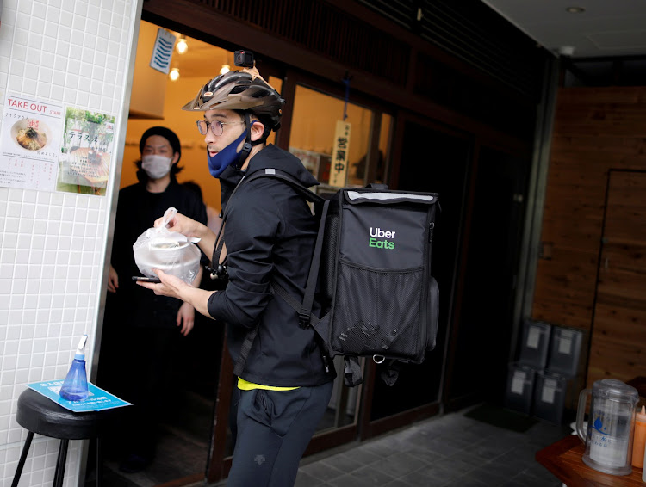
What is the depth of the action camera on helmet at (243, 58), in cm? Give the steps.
Edge pixels: (233, 59), (254, 59)
Real span ≈ 6.7 cm
Span in the image = 254 − 233 = 21 px
Focal length ≈ 610 px
Depth = focal length × real span / span in the image = 610 × 6.7 / 21 = 194.6 cm
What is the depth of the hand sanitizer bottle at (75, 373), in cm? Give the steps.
Edge pixels: (86, 335), (62, 398)
Real span ≈ 22.6 cm
Span in the image = √((86 − 62)² + (398 − 335)²) = 67 px
Depth = focal length × real span / span in the image = 610 × 22.6 / 67 = 205.8 cm
